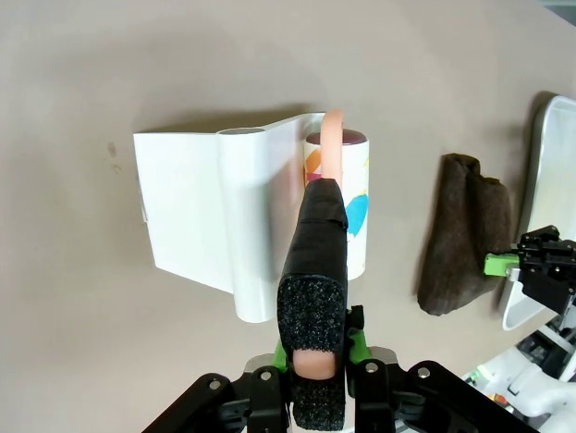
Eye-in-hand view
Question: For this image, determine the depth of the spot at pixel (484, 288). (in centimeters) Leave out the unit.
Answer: 33.3

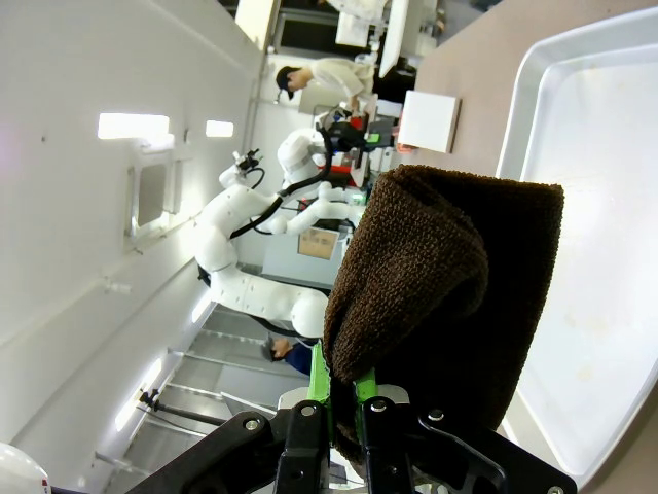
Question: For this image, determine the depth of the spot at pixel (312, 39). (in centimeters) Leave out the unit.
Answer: 554.9

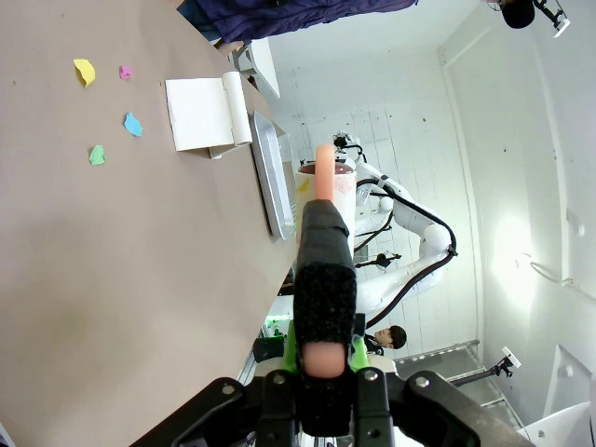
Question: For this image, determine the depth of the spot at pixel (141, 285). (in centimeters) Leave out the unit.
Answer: 29.6

